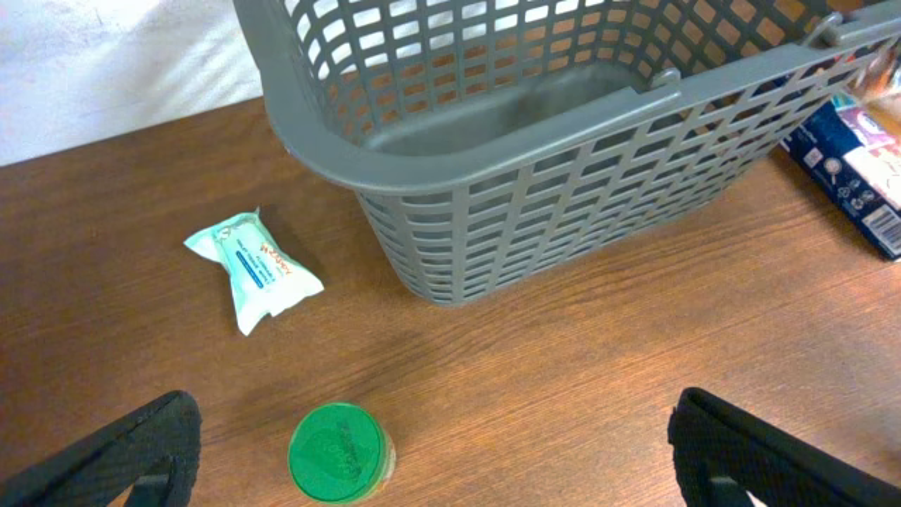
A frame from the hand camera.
**Question:** how far left-right is the wipes packet relative to the hand
Measure in centimeters. Tell me briefly.
**Answer:** It comes to 17.1 centimetres to the left.

**Question:** Estimate the left/right move needed to align the gripper with the green-lidded jar. Measure in centimeters. Tell me briefly.
**Answer:** I'd say 7.5 centimetres to the left.

**Question:** Robot, how far forward along the approach axis is the wipes packet from your fingertips? Measure in centimeters. Tell me briefly.
**Answer:** 31.2 centimetres in the pointing direction.

